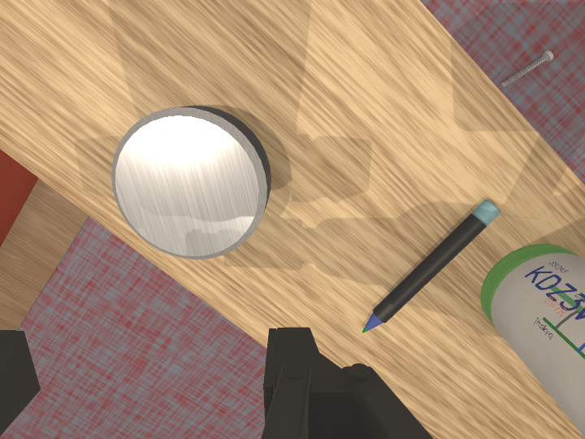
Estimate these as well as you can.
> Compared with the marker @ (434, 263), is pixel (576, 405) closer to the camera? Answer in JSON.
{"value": true}
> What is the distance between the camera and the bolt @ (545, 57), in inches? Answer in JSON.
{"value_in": 7.7}
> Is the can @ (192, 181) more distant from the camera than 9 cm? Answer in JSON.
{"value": true}
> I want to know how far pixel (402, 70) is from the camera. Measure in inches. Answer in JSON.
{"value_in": 8.0}
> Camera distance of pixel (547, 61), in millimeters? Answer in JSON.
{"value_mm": 197}
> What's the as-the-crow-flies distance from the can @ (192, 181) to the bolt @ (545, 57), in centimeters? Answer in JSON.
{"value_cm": 20.1}
